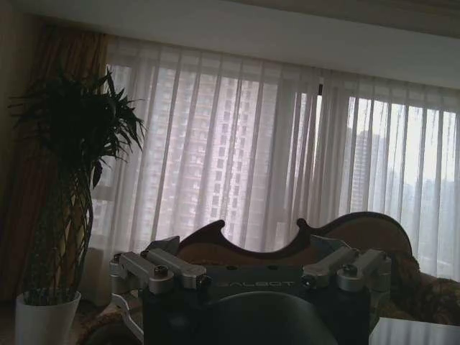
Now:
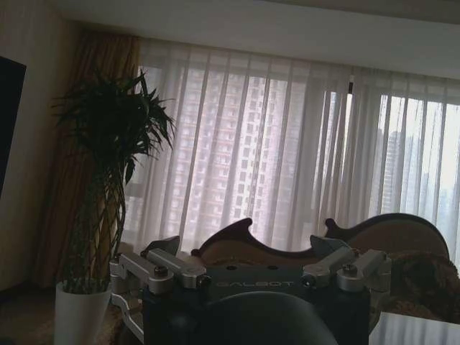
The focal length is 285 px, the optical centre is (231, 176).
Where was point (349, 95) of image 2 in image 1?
[319, 97]
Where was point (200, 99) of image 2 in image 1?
[171, 99]
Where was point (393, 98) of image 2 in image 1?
[360, 99]
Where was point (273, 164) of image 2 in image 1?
[247, 165]
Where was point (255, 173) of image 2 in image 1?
[231, 173]
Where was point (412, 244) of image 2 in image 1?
[379, 240]
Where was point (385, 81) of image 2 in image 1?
[353, 84]
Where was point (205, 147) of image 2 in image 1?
[180, 147]
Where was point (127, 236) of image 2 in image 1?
[96, 242]
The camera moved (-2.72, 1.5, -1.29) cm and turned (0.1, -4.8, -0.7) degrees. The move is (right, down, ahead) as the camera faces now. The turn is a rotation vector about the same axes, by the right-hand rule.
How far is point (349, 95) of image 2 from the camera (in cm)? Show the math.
In image 1: (319, 97)
Lens distortion: small
With the camera's turn undone = (319, 97) rotated by (-0.1, 4.8, 0.7) degrees = (347, 96)
Disparity in x = 347 - 349 = -2 px, too small to triangulate
Estimated depth ~ 256.8 cm
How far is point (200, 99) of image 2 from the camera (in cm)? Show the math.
In image 1: (171, 99)
Lens distortion: small
With the camera's turn undone = (171, 99) rotated by (-0.1, 4.8, 0.7) degrees = (197, 100)
Disparity in x = 197 - 200 = -3 px, too small to triangulate
Estimated depth ~ 255.3 cm
